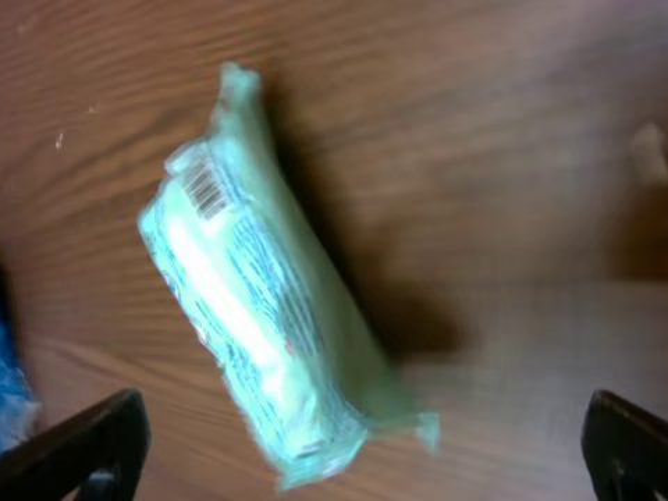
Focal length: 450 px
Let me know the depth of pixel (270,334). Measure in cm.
It's about 13.7 centimeters away.
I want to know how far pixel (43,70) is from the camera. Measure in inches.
It's about 8.5 inches away.
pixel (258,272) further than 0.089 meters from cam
Yes.
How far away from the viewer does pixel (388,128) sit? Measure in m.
Looks like 0.134 meters.
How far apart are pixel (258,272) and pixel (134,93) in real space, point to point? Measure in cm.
10.6 centimeters or so.
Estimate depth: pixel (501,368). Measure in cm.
Roughly 13.8 centimeters.
